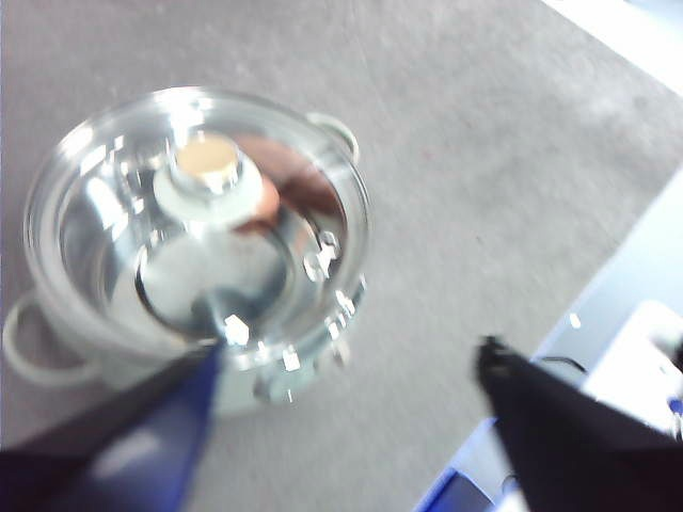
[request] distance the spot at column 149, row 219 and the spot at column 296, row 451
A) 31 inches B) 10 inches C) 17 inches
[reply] B)
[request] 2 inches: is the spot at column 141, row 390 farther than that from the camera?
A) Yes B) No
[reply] A)
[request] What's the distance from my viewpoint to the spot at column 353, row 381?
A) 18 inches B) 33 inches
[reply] A)
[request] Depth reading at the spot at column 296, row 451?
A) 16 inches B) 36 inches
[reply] A)
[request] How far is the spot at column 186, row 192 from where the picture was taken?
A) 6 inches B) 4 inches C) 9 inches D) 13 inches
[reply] D)
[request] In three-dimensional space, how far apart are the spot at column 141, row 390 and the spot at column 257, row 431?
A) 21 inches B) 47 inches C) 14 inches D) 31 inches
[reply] C)
